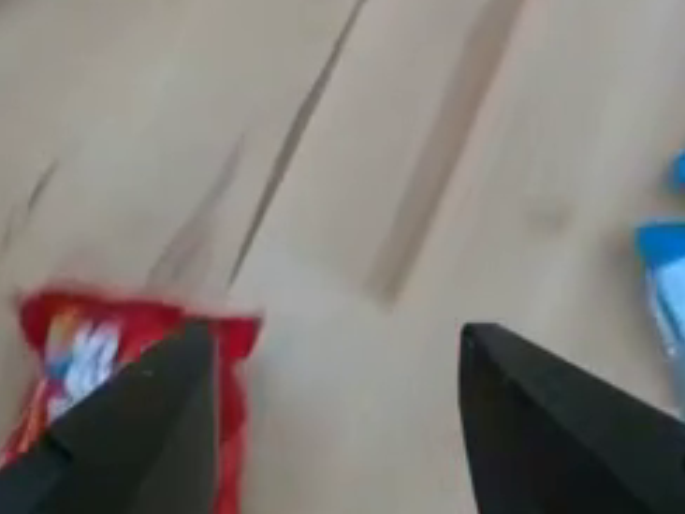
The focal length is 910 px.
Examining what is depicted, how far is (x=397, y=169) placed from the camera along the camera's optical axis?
257 mm

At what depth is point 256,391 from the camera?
0.240m

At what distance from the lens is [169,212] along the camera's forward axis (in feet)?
0.780

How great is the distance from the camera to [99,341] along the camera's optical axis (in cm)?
21.4

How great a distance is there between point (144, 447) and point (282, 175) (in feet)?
0.590

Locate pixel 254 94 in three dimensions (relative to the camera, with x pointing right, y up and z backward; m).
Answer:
(-0.025, 0.045, -0.248)

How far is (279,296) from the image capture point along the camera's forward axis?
0.244 meters

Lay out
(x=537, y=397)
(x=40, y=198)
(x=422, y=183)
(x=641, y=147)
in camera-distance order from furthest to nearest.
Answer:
(x=641, y=147)
(x=422, y=183)
(x=40, y=198)
(x=537, y=397)

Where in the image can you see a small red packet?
[231, 431]

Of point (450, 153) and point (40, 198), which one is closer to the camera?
point (40, 198)

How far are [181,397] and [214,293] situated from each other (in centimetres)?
15.8

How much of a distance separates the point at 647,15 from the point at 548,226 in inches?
3.00

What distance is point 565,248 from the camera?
0.269 m

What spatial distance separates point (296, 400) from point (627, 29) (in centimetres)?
15.2

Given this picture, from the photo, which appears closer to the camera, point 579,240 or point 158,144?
point 158,144

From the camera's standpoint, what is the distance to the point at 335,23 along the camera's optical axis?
257 millimetres

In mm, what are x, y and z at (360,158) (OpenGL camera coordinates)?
(4, 28, -255)

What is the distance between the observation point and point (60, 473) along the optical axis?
67 mm
